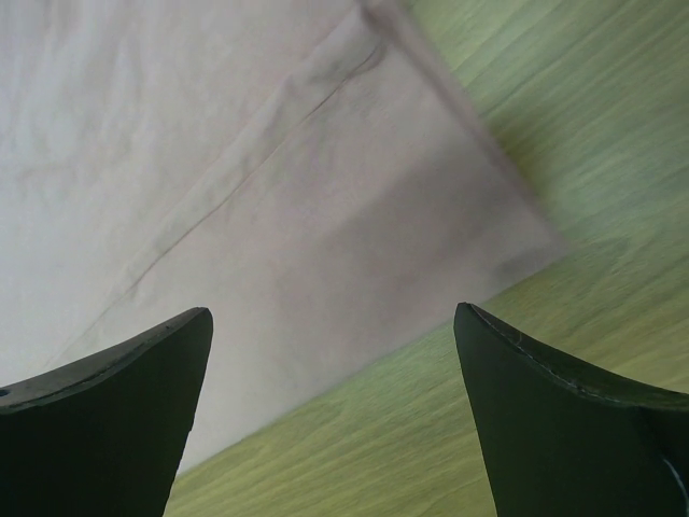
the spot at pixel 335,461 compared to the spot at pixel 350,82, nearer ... spot at pixel 350,82
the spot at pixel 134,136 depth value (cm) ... 20.9
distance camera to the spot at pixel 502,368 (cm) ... 10.5
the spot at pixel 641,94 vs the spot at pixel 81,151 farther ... spot at pixel 81,151
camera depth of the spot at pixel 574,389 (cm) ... 7.5
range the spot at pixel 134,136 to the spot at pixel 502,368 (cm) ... 19.8
